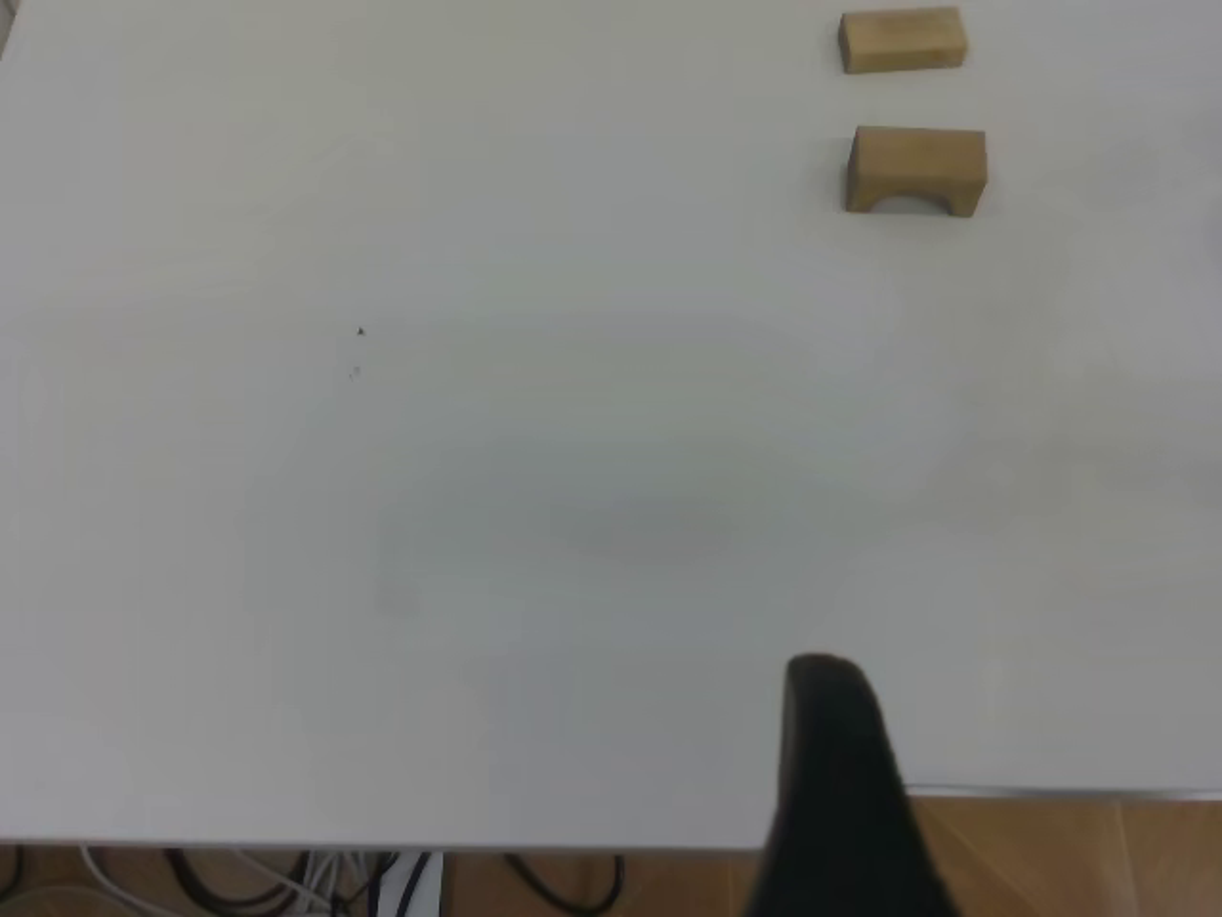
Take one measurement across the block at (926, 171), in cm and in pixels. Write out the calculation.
Physical size ≈ 6.3 cm
Edge pixels: (849, 167), (986, 175)
Apparent size = √((986 − 849)² + (175 − 167)²) = 137 px
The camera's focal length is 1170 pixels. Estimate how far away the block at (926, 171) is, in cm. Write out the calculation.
Distance from the camera = focal length × physical size / apparent size = 1170 × 6.3 / 137 = 53.8 cm
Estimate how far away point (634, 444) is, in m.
0.52
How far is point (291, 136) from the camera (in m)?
0.61
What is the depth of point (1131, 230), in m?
0.57
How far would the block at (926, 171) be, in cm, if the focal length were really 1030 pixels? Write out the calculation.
Distance from the camera = focal length × physical size / apparent size = 1030 × 6.3 / 137 = 47.4 cm
